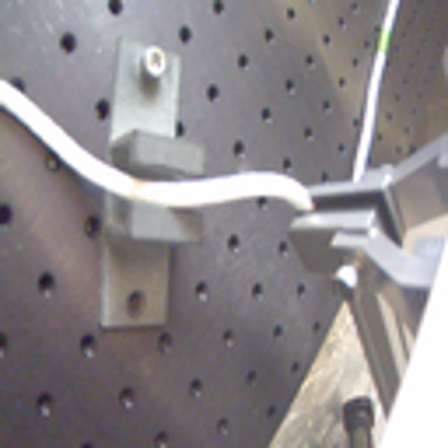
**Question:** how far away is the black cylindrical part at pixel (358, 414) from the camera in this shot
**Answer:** 47.7 cm

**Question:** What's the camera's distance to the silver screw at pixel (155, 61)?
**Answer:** 14.9 cm

